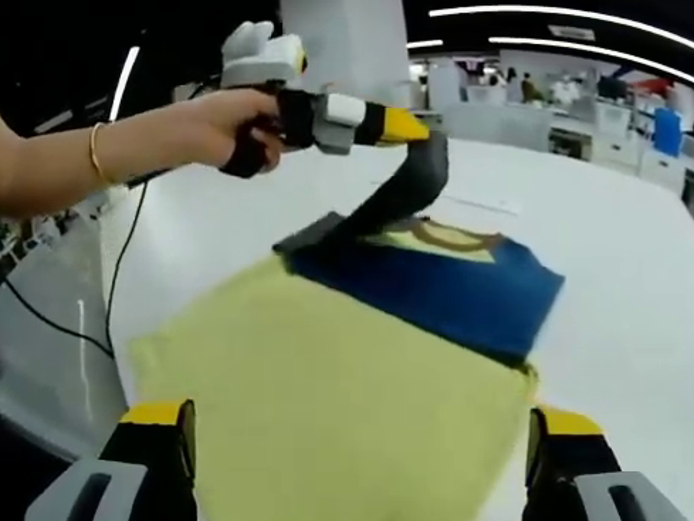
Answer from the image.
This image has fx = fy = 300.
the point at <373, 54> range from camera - 276 cm
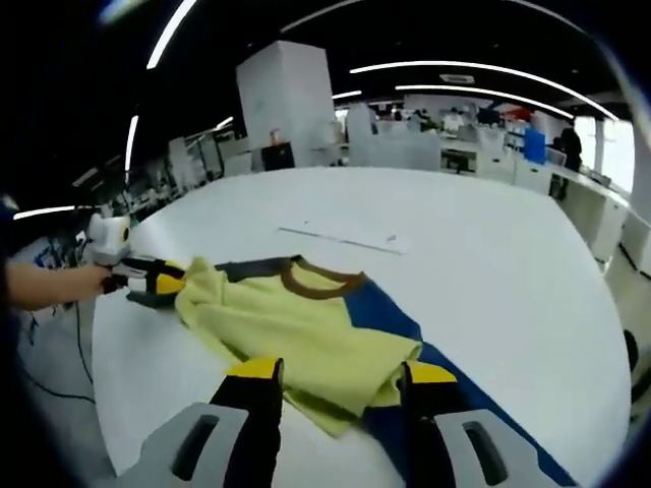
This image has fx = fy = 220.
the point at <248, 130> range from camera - 288 cm
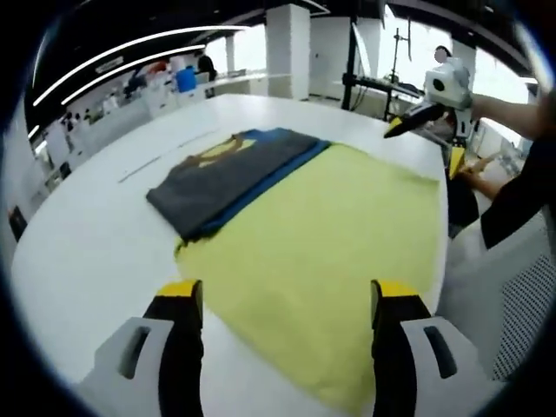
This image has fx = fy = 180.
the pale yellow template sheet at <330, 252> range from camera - 19 cm
